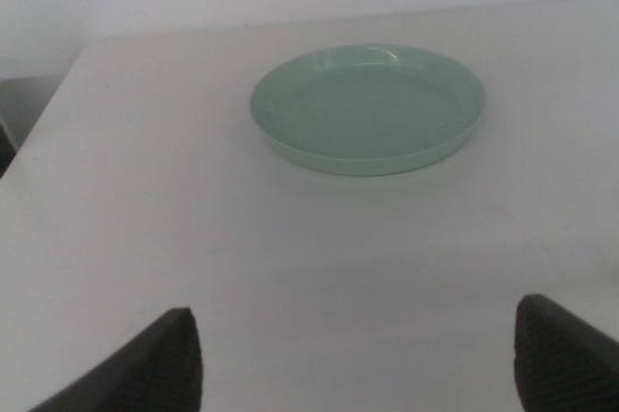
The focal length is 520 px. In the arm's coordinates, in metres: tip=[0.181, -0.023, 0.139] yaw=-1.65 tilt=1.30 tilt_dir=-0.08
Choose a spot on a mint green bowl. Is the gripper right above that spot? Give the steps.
Mint green bowl: pixel (368, 108)
Going straight down, the gripper lands: below the picture
Gap right in the picture ≈ 0.016 m
Gap up in the picture ≈ 0.317 m
Picture right, in the arm's axes = (cos(yaw), sin(yaw)) = (cos(-1.65), sin(-1.65)) = (-0.079, -0.997)
Picture up, in the arm's axes = (-sin(yaw), cos(yaw)) = (0.997, -0.079)
Move = gap right * picture right + gap up * picture up = 0.016 * (-0.079, -0.997) + 0.317 * (0.997, -0.079) = (0.315, -0.041) m
Target = tip + move = (0.181, -0.023) + (0.315, -0.041) = (0.496, -0.064) m
Length of the move = sqrt(0.315^2 + (-0.041)^2) = 0.318 m
Lined up (within 0.02 m)? 0.318 >= 0.02, so no
